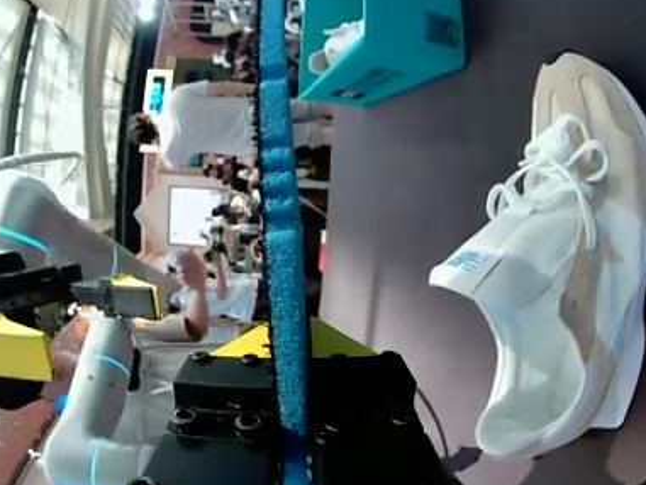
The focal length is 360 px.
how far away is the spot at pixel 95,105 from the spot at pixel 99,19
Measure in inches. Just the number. 66
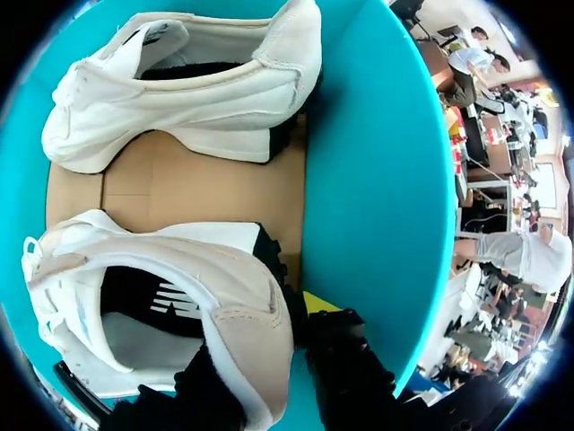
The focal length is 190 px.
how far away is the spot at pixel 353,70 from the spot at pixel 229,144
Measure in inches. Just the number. 4
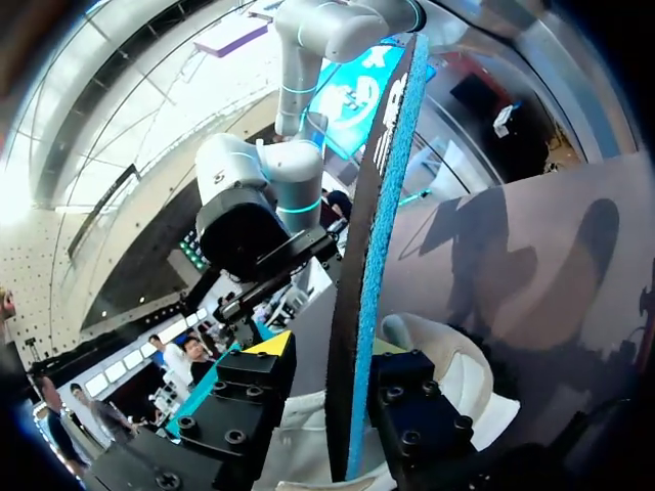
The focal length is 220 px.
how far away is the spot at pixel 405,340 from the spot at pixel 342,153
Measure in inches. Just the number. 63
